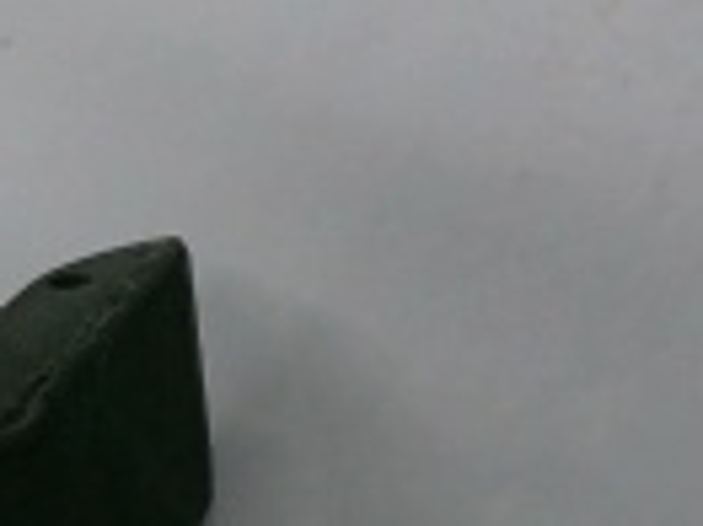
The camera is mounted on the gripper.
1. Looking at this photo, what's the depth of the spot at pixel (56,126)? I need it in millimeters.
126 millimeters
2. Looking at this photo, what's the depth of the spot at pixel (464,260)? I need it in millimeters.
112 millimeters
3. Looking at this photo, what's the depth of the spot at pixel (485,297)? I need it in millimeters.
110 millimeters
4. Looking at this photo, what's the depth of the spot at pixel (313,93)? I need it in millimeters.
124 millimeters
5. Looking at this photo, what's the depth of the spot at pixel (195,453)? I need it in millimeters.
97 millimeters
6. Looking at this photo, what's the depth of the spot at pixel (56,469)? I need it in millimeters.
71 millimeters
